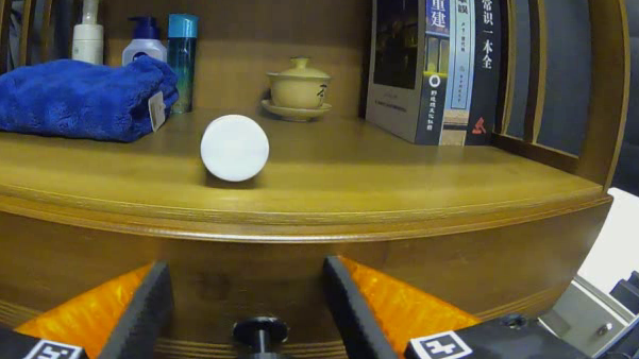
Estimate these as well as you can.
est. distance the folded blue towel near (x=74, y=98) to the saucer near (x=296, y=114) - 0.28 m
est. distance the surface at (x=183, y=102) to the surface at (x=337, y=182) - 0.34 m
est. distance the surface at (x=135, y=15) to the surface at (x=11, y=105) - 0.32 m
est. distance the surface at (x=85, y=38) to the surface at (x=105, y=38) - 0.06 m
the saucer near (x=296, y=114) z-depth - 0.46 m
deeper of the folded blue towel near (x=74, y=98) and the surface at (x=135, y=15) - the surface at (x=135, y=15)
